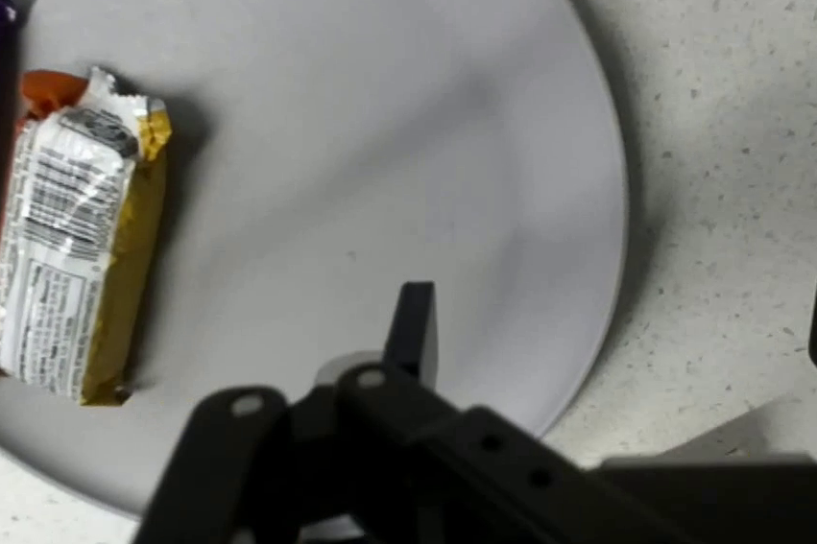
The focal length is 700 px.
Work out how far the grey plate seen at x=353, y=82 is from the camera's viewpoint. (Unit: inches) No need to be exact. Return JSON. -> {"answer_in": 9}
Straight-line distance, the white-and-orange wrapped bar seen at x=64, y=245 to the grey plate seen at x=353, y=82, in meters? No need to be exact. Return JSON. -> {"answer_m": 0.10}
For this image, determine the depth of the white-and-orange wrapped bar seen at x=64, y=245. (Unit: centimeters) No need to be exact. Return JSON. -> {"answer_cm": 22}
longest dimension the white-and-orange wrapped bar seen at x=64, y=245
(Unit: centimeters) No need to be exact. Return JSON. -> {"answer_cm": 11}
